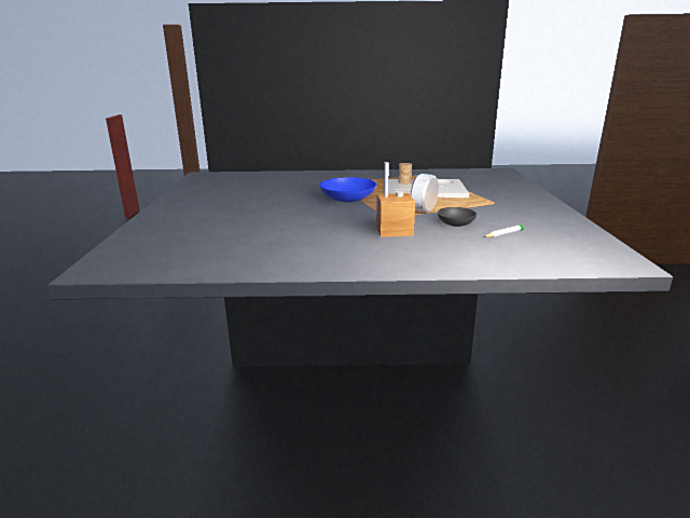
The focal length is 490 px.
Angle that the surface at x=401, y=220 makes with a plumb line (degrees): 0°
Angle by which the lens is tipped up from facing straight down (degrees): 67°
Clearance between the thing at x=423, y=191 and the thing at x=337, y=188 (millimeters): 118mm
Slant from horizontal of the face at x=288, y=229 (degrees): 0°
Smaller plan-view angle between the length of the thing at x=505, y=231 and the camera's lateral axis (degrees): 29°
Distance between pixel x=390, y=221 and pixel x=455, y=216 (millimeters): 185mm
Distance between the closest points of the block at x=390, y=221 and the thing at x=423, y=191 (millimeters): 70mm
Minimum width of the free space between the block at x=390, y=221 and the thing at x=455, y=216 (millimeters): 65mm
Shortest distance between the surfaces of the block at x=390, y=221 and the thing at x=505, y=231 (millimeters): 136mm
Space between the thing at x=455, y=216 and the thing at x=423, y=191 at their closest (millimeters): 39mm
